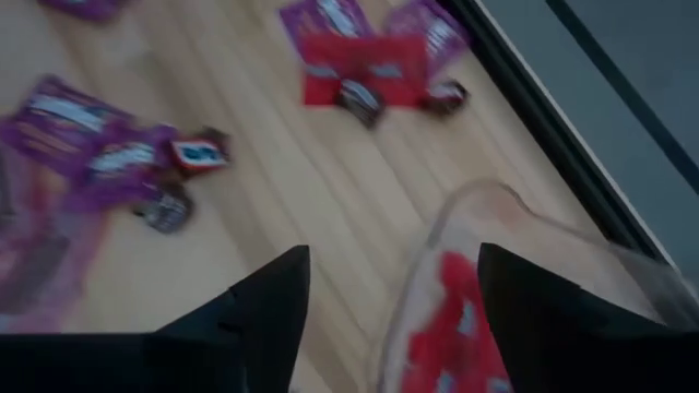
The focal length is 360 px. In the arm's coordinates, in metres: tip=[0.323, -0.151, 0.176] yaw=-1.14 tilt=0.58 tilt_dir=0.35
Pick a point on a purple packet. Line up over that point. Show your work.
Purple packet: pixel (51, 130)
Spot straight below the gripper: (353, 270)
Error right in the picture ≈ -0.242 m
Error up in the picture ≈ 0.106 m
Picture right, in the arm's axes = (cos(yaw), sin(yaw)) = (cos(-1.14), sin(-1.14)) = (0.418, -0.909)
Picture up, in the arm's axes = (-sin(yaw), cos(yaw)) = (0.909, 0.418)
Move = error right × picture right + error up × picture up = -0.242 × (0.418, -0.909) + 0.106 × (0.909, 0.418) = (-0.005, 0.264) m
Target = tip + move = (0.323, -0.151) + (-0.005, 0.264) = (0.318, 0.113) m
Length of the move = √((-0.005)² + 0.264²) = 0.264 m
Lined up to begin with (within 0.02 m)? 0.264 ≥ 0.02, so no
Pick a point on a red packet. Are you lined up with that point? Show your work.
Red packet: pixel (382, 61)
Spot straight below the gripper: (353, 270)
Error right in the picture ≈ 0.024 m
Error up in the picture ≈ 0.181 m
Picture right, in the arm's axes = (cos(yaw), sin(yaw)) = (cos(-1.14), sin(-1.14)) = (0.418, -0.909)
Picture up, in the arm's axes = (-sin(yaw), cos(yaw)) = (0.909, 0.418)
Move = error right × picture right + error up × picture up = 0.024 × (0.418, -0.909) + 0.181 × (0.909, 0.418) = (0.175, 0.054) m
Target = tip + move = (0.323, -0.151) + (0.175, 0.054) = (0.498, -0.097) m
Length of the move = √(0.175² + 0.054²) = 0.183 m
Lined up (within 0.02 m)? 0.183 ≥ 0.02, so no
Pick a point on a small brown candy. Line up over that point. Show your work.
Small brown candy: pixel (360, 99)
Spot straight below the gripper: (353, 270)
Error right in the picture ≈ 0.004 m
Error up in the picture ≈ 0.139 m
Picture right, in the arm's axes = (cos(yaw), sin(yaw)) = (cos(-1.14), sin(-1.14)) = (0.418, -0.909)
Picture up, in the arm's axes = (-sin(yaw), cos(yaw)) = (0.909, 0.418)
Move = error right × picture right + error up × picture up = 0.004 × (0.418, -0.909) + 0.139 × (0.909, 0.418) = (0.128, 0.054) m
Target = tip + move = (0.323, -0.151) + (0.128, 0.054) = (0.451, -0.097) m
Length of the move = √(0.128² + 0.054²) = 0.139 m
Lined up to begin with (within 0.02 m)? 0.139 ≥ 0.02, so no
